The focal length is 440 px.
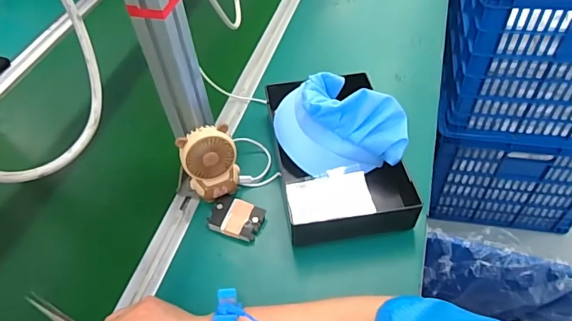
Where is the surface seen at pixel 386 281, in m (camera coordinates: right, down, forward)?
(0.123, 0.149, 0.536)

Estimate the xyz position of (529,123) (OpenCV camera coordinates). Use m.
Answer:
(0.654, -0.098, 1.167)

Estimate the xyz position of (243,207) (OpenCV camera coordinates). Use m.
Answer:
(-0.058, 0.065, 0.593)

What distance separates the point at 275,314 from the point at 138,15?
342 millimetres

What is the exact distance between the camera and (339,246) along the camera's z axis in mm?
576

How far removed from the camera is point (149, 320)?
42.9cm

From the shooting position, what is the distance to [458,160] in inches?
51.34

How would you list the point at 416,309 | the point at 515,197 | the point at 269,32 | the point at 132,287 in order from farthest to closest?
the point at 515,197, the point at 269,32, the point at 132,287, the point at 416,309

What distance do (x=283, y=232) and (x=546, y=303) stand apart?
46.8cm

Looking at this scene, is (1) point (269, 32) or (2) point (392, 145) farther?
(1) point (269, 32)

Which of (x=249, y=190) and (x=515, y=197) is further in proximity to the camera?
(x=515, y=197)

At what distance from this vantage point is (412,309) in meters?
0.413

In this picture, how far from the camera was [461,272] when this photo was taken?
0.722 m

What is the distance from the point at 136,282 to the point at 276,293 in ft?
0.585

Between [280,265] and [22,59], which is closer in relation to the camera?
[280,265]

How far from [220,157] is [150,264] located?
16.4cm

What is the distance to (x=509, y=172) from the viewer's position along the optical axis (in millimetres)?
1314

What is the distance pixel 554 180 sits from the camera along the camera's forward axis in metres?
1.297

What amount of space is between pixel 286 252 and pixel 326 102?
206mm

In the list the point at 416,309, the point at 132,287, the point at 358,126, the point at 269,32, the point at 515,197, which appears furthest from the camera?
the point at 515,197

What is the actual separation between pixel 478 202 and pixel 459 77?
0.533 m

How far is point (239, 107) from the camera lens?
0.752 metres

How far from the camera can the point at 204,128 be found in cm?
55.9
